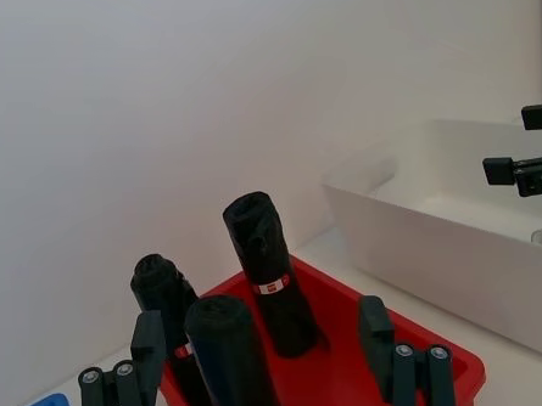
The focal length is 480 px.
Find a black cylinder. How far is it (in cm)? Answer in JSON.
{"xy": [251, 218], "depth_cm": 39.4}
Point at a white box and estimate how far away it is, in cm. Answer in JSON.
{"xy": [424, 223], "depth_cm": 41.4}
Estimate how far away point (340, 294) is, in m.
0.42
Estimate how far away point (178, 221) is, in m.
0.55
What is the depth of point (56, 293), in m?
0.50
